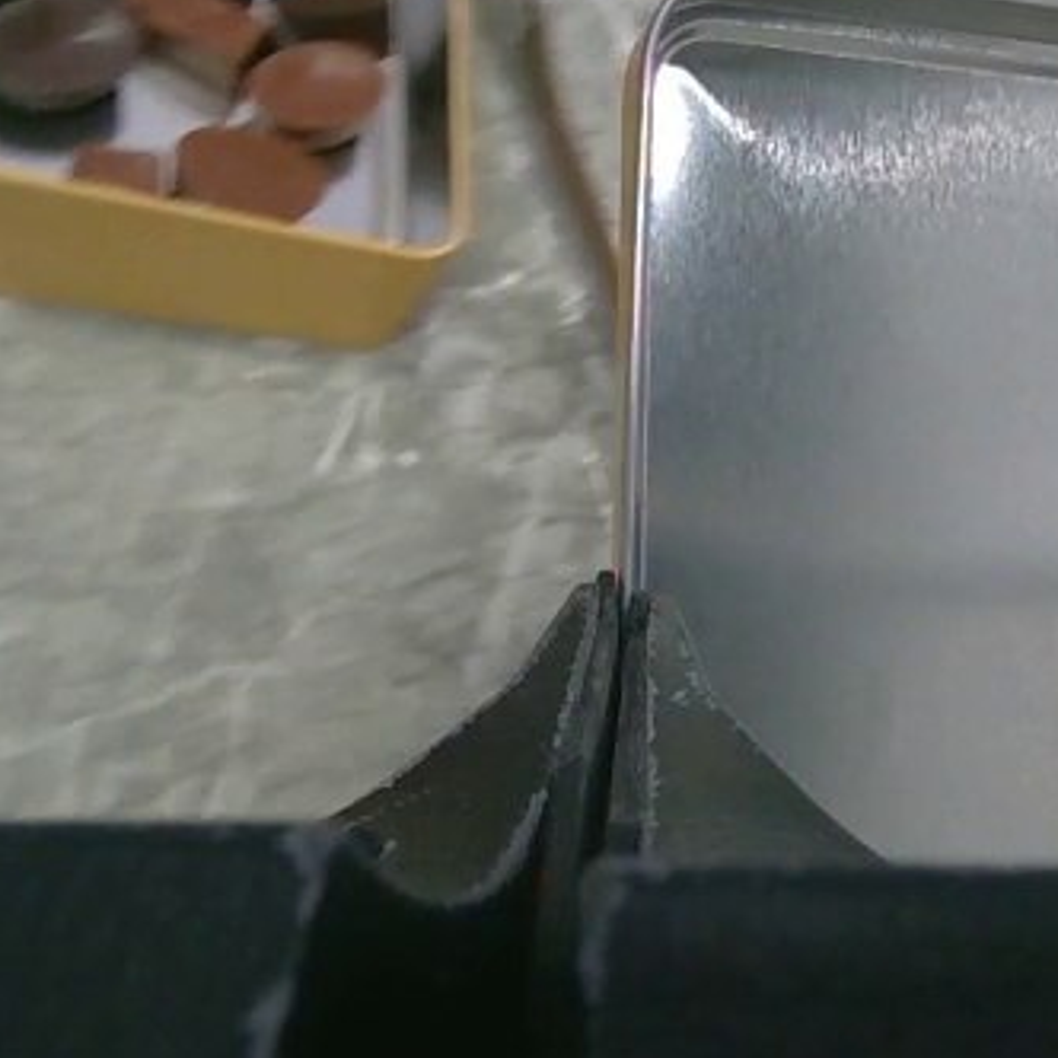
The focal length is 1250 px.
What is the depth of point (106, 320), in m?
0.29
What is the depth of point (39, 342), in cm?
28.4
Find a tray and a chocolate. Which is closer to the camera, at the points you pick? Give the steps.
Tray: pixel (1014, 368), depth ≈ 17.3 cm
Chocolate: pixel (227, 167), depth ≈ 30.1 cm
Comparison: 17.3 < 30.1
Answer: tray
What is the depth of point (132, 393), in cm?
29.1
